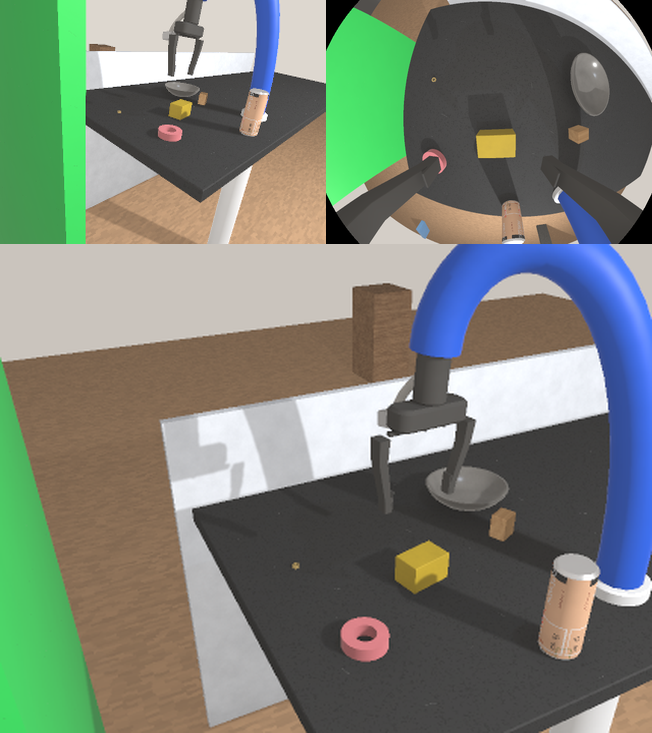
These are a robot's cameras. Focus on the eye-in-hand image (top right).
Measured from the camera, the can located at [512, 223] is 17.7 cm away.
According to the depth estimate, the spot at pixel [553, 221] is 118.6 cm from the camera.
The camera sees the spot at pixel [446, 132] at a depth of 24.2 cm.
